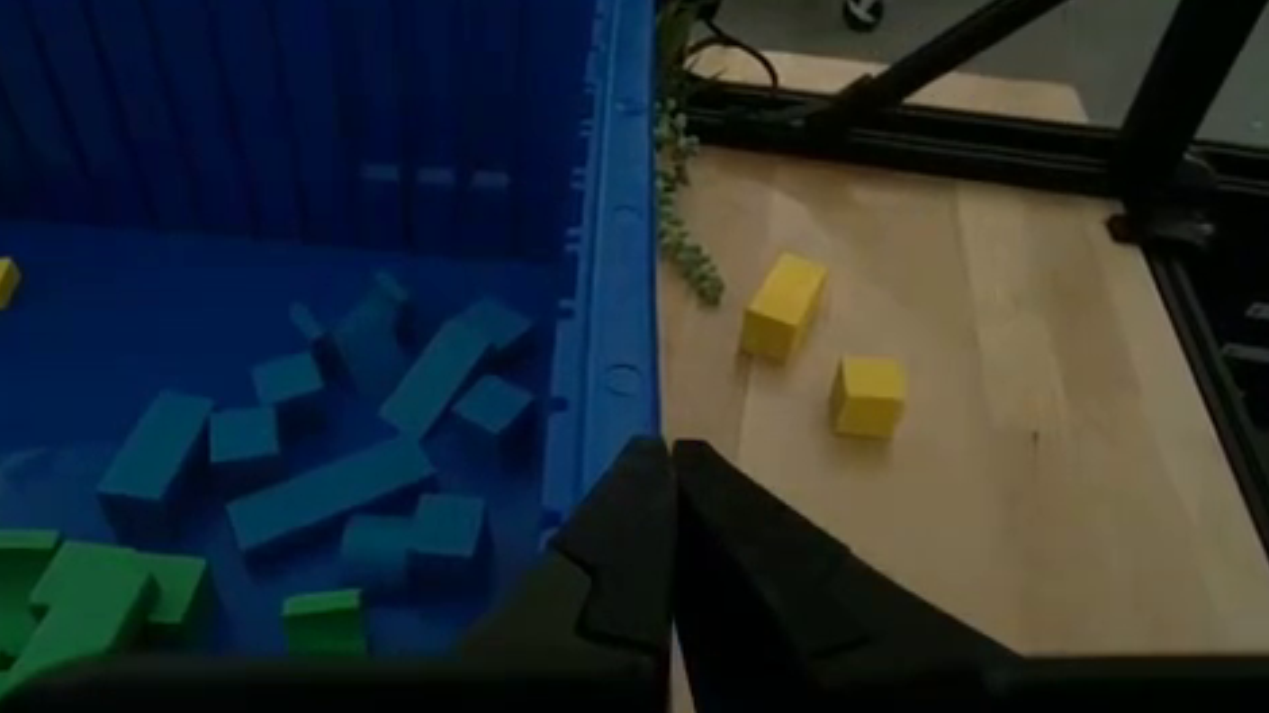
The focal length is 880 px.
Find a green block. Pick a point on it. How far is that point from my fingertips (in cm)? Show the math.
Where the fingertips would meet: pixel (678, 482), depth ~ 11.0 cm
Green block: pixel (317, 617), depth ~ 33.7 cm
Forward = object depth - fingertip depth = 33.7 - 11.0 = 22.7 cm
Right of the fingertips ~ -11.9 cm
Down from the fingertips ~ 9.2 cm
Total distance = sqrt(forward**2 + right**2 + down**2) = sqrt(22.7**2 + (-11.9)**2 + 9.2**2) = 27.2 cm
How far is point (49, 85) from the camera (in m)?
0.455
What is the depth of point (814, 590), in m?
0.068
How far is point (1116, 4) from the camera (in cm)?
273.0
